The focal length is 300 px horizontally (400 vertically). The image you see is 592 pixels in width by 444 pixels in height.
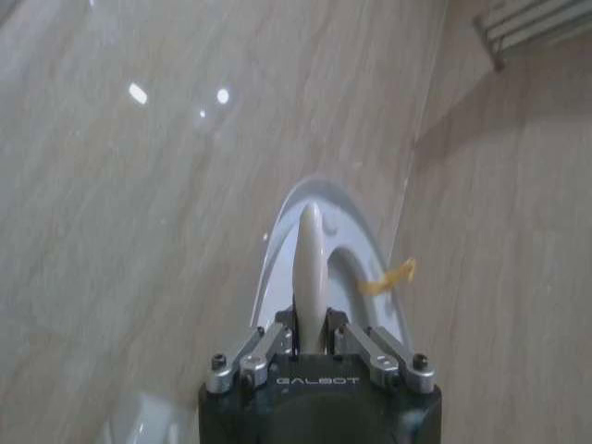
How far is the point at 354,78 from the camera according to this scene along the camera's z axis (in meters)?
1.037

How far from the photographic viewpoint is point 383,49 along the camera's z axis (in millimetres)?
1157

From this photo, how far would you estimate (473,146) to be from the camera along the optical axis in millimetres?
1071

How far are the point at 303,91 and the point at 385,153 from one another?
0.399 m

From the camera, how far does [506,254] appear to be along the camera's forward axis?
84.7 cm

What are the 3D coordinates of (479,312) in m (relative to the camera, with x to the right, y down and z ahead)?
(0.505, 0.177, 0.836)

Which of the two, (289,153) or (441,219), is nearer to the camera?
(289,153)

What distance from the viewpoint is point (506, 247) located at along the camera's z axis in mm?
855

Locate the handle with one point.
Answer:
(309, 269)

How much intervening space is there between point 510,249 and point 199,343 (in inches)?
33.50

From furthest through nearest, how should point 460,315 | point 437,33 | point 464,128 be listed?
point 437,33 → point 464,128 → point 460,315

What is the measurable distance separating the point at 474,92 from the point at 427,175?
1.008ft

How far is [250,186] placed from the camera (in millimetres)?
772

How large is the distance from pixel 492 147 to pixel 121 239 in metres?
1.113

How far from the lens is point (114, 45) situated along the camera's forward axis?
0.596 meters

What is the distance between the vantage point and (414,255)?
1.061m

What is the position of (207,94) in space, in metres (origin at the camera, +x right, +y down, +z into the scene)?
(-0.213, -0.233, 0.708)

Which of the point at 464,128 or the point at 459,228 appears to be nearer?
the point at 459,228
